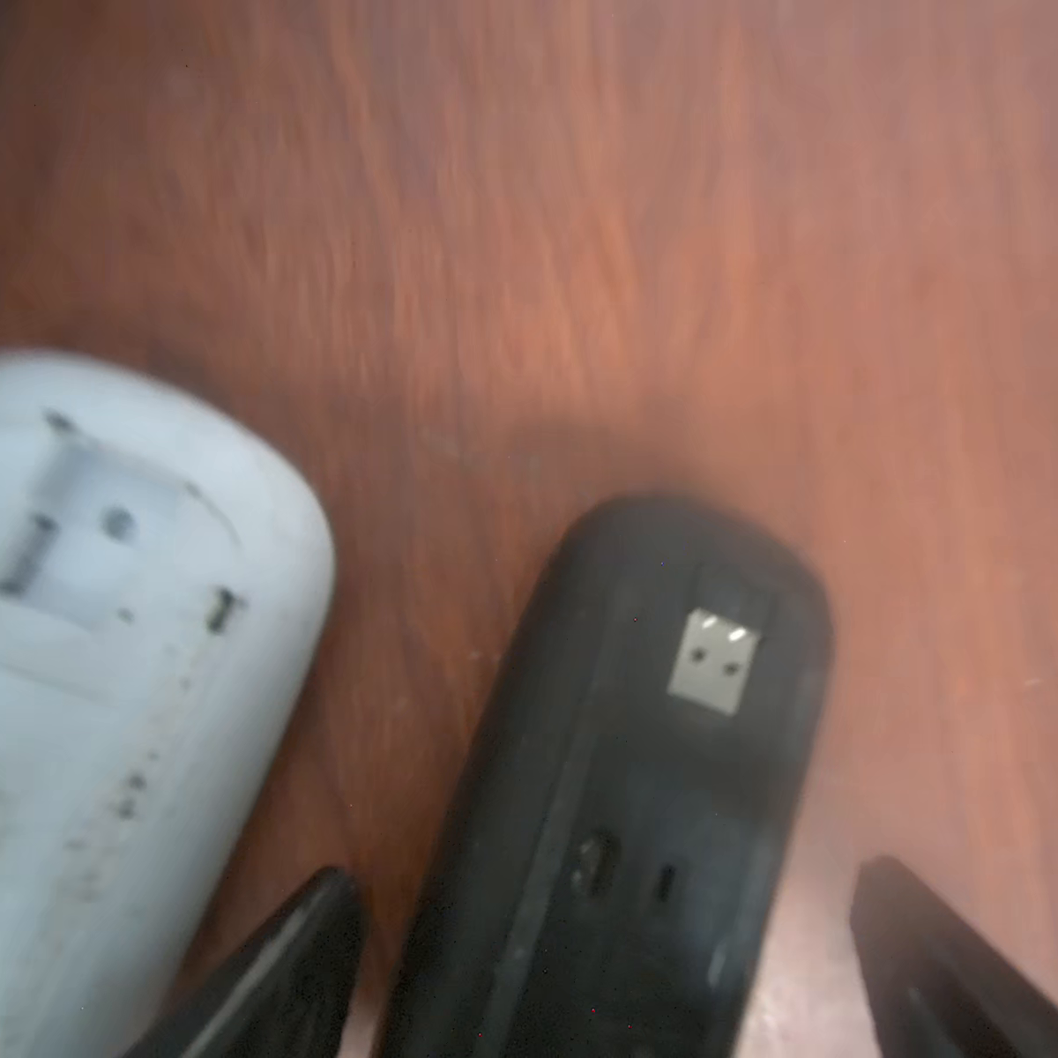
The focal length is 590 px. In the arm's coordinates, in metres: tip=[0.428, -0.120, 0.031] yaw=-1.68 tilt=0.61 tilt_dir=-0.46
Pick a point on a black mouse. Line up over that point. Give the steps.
Black mouse: pixel (651, 750)
Where the gripper would land: (616, 876)
Error right in the image: about 0.003 m
Error up in the image: about 0.020 m
Image right, in the arm's axes = (cos(yaw), sin(yaw)) = (cos(-1.68), sin(-1.68)) = (-0.109, -0.994)
Image up, in the arm's axes = (-sin(yaw), cos(yaw)) = (0.994, -0.109)
Move = error right * image right + error up * image up = 0.003 * (-0.109, -0.994) + 0.020 * (0.994, -0.109) = (0.020, -0.005) m
Goal = tip + move = (0.428, -0.120) + (0.020, -0.005) = (0.448, -0.125) m
Length of the move = sqrt(0.020^2 + (-0.005)^2) = 0.021 m
Already lined up (within 0.02 m)? 0.021 >= 0.02, so no
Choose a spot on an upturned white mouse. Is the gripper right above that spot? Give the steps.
Upturned white mouse: pixel (28, 686)
Where the gripper would land: (616, 876)
Error right in the image: about -0.076 m
Error up in the image: about 0.032 m
Image right, in the arm's axes = (cos(yaw), sin(yaw)) = (cos(-1.68), sin(-1.68)) = (-0.109, -0.994)
Image up, in the arm's axes = (-sin(yaw), cos(yaw)) = (0.994, -0.109)
Move = error right * image right + error up * image up = -0.076 * (-0.109, -0.994) + 0.032 * (0.994, -0.109) = (0.040, 0.072) m
Goal = tip + move = (0.428, -0.120) + (0.040, 0.072) = (0.468, -0.048) m
Length of the move = sqrt(0.040^2 + 0.072^2) = 0.082 m
Lined up (within 0.02 m)? 0.082 >= 0.02, so no
